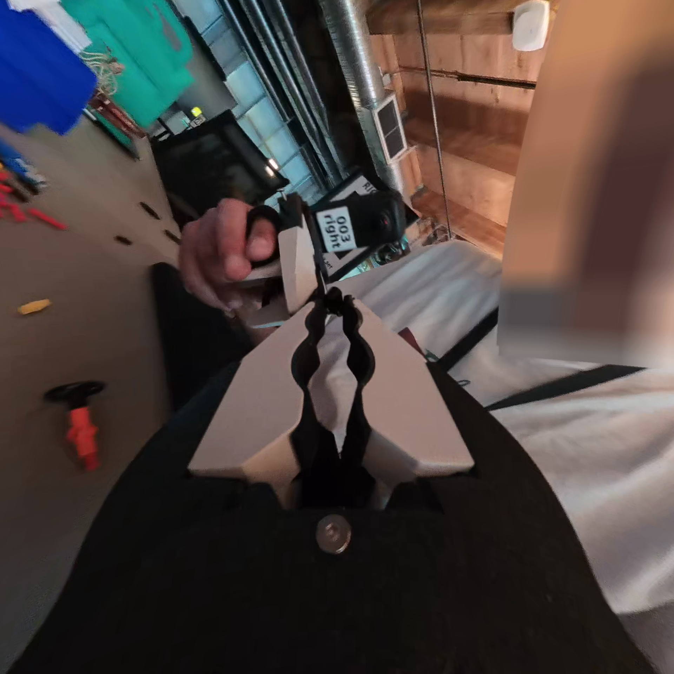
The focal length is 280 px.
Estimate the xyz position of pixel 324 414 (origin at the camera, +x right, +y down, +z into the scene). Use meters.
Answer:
(-0.014, 0.086, 0.314)

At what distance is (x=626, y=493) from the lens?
8.33 inches

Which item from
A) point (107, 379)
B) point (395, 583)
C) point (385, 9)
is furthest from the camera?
point (385, 9)

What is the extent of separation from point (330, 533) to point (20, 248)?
0.279m

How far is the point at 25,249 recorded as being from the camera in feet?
0.650

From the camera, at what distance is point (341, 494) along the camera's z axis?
18.7 cm

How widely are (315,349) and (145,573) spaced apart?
0.236ft

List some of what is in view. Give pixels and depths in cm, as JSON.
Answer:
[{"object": "yellow pin", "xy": [34, 306], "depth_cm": 16.9}, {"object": "blue bin", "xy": [36, 73], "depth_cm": 26.5}, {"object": "black wheel", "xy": [76, 392], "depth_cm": 14.4}]

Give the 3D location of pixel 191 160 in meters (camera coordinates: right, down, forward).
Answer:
(-0.591, -0.713, 1.145)

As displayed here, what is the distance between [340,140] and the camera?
4.997 meters

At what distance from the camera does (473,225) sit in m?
4.083

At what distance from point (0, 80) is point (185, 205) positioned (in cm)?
63.7

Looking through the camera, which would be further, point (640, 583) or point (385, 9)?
point (385, 9)

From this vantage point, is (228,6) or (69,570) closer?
(69,570)

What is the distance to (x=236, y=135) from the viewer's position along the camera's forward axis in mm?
1196

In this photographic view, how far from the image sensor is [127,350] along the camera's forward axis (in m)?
0.216

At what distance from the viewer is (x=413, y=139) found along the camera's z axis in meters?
3.822

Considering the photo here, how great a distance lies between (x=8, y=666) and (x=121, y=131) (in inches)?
43.10
